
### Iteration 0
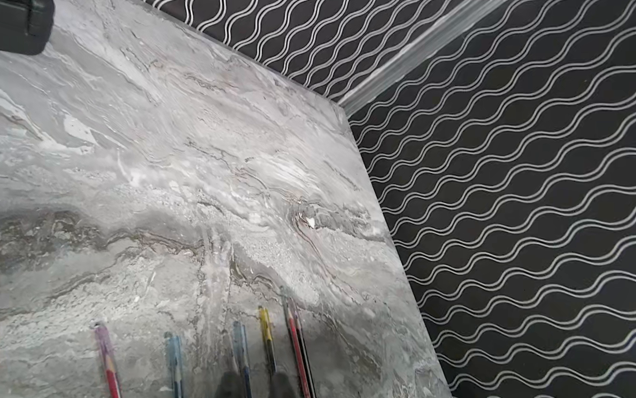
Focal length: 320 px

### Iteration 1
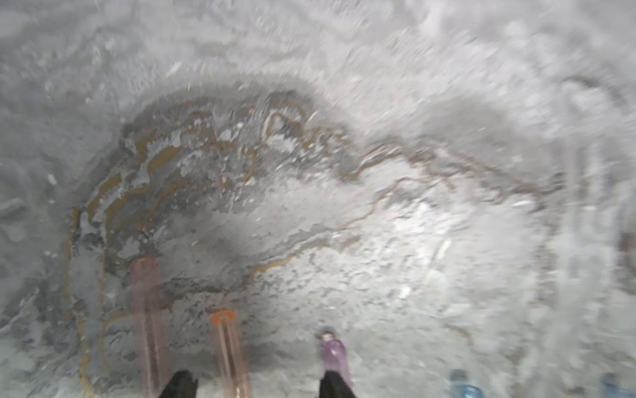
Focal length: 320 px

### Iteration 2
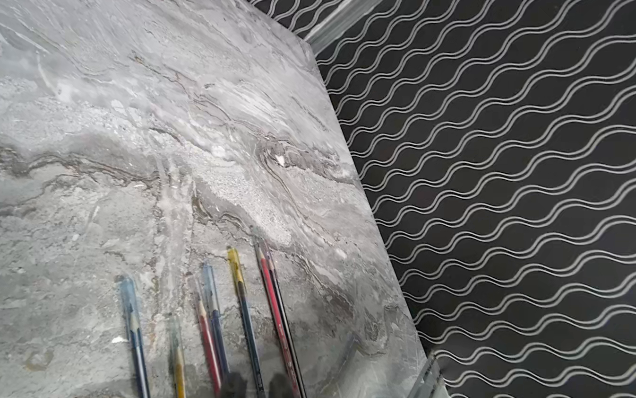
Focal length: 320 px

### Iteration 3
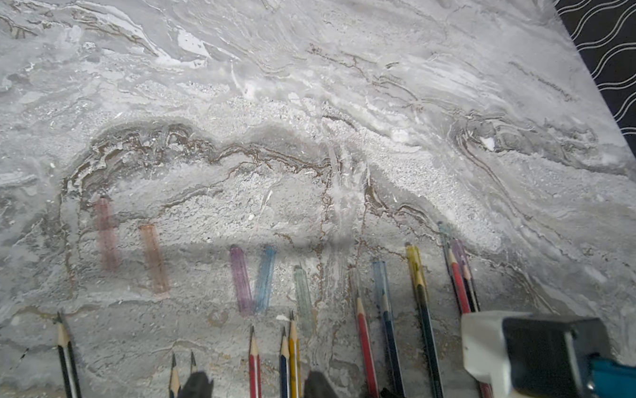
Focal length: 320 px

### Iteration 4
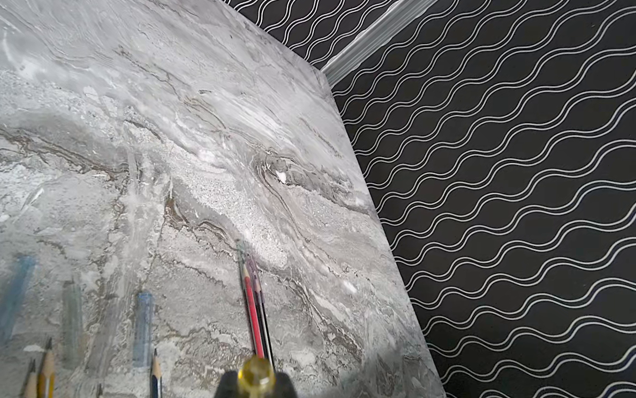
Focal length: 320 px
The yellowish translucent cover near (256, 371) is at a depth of 8.3 centimetres.
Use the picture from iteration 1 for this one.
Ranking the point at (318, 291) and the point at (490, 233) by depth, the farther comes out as the point at (490, 233).
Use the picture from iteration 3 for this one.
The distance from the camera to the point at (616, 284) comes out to 42.1 centimetres.
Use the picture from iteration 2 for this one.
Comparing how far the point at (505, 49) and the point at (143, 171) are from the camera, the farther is the point at (505, 49).
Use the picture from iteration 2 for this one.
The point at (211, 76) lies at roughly 40.5 centimetres from the camera.
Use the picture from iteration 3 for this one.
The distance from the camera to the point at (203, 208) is 23.2 centimetres.
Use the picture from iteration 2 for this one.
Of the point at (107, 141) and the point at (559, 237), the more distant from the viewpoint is the point at (559, 237).
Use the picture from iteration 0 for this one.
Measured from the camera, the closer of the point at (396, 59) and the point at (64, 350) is the point at (64, 350).
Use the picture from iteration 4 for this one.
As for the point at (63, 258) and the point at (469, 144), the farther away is the point at (469, 144).
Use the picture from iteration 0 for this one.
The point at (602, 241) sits 60.3 centimetres from the camera.
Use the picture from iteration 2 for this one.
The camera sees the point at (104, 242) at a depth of 21.5 centimetres.
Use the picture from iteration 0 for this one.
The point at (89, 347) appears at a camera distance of 21.3 centimetres.
